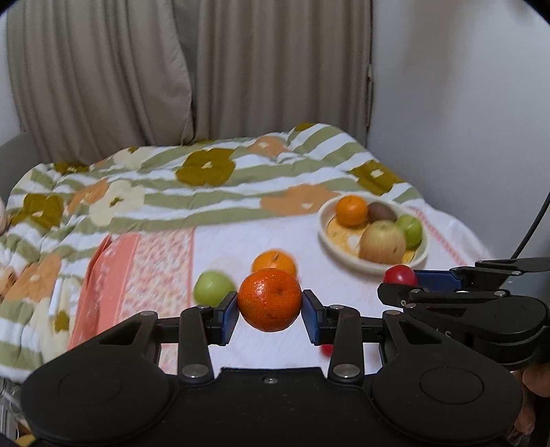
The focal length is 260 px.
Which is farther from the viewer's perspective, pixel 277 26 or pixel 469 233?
pixel 277 26

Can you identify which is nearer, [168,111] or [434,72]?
[434,72]

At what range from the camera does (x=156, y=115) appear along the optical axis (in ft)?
3.624

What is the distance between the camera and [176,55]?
89.4 cm

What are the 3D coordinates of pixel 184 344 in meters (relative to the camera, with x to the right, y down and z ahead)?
(-0.029, 0.034, 0.076)

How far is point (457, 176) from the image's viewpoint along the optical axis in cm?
83.7

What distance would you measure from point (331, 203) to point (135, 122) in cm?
126.5

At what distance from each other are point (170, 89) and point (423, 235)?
3.906 feet

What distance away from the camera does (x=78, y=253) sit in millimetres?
681

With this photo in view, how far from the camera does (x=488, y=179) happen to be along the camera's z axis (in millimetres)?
674

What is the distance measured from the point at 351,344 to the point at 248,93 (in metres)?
1.444

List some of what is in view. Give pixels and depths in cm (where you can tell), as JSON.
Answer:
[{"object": "mandarin", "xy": [270, 300], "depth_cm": 13.3}, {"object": "cable", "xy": [535, 224]}]

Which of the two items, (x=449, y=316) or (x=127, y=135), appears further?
(x=127, y=135)

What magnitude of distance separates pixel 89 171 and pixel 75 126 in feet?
1.003

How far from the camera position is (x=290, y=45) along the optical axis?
108.5 cm

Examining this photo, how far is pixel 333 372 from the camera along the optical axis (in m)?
0.062

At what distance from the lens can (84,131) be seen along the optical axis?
1.135 m

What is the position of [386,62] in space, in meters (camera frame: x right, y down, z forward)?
(0.621, -0.957, 1.038)
